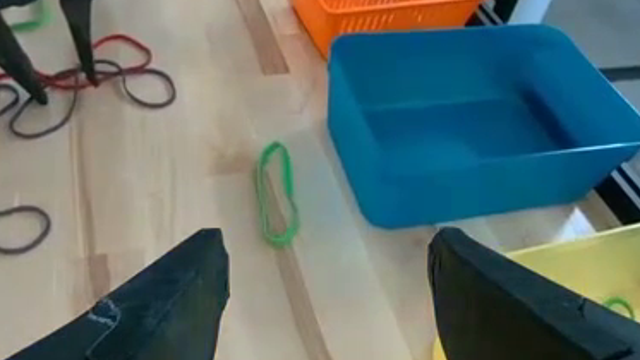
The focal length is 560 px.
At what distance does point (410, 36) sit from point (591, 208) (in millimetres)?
172

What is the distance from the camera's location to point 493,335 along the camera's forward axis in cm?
8.3

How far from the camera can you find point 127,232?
330 mm

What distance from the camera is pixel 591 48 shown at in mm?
2097

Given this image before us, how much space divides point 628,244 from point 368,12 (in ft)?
0.778

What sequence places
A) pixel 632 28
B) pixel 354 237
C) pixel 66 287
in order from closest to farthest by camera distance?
1. pixel 66 287
2. pixel 354 237
3. pixel 632 28

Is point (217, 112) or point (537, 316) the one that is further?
point (217, 112)

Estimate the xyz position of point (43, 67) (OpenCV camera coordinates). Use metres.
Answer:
(-0.212, -0.086, 0.412)

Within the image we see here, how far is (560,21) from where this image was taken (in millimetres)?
2197

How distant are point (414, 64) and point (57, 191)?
262mm

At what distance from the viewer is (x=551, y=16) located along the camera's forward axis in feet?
7.247

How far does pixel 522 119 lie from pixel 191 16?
0.290m

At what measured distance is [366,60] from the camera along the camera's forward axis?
398 millimetres

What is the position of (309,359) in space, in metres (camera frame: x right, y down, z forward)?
(-0.006, 0.094, 0.298)

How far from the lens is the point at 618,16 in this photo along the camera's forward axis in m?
2.280

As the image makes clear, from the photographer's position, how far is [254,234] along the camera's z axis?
34.4 centimetres

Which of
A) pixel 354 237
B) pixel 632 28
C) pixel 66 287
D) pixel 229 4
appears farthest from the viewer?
pixel 632 28

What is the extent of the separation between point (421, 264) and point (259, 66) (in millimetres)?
208

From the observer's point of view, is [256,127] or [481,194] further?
[256,127]

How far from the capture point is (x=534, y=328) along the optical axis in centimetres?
7.3

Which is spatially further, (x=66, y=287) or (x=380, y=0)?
(x=380, y=0)

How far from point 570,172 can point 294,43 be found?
0.792ft

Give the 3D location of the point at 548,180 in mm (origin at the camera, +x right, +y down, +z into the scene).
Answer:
(142, 0, 358)
